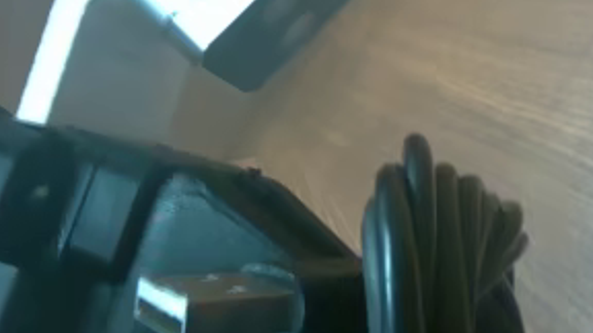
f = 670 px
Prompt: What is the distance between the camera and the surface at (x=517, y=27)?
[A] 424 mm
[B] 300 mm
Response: A

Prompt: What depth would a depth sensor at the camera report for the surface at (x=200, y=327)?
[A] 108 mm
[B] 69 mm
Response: A

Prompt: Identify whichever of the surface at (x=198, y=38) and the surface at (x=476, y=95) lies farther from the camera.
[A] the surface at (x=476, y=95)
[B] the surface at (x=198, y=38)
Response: A

